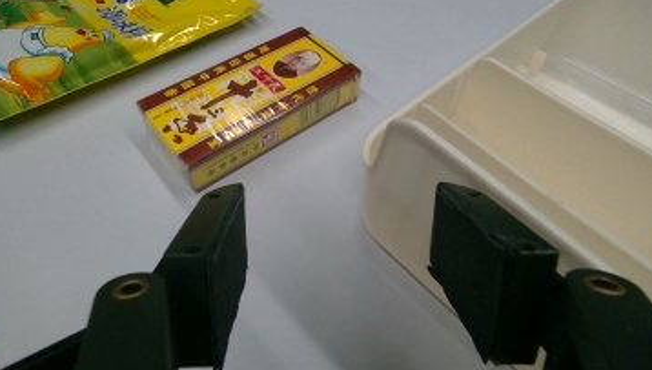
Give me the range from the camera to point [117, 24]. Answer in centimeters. Estimated at 27 centimeters.
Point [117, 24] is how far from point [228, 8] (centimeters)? Best guess: 8 centimeters.
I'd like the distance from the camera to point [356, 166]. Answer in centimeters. Roughly 23 centimeters.
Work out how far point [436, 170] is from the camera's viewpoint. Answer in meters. Roughly 0.13 meters from the viewpoint.
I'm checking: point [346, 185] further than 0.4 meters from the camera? Nope
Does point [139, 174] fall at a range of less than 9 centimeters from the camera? Nope
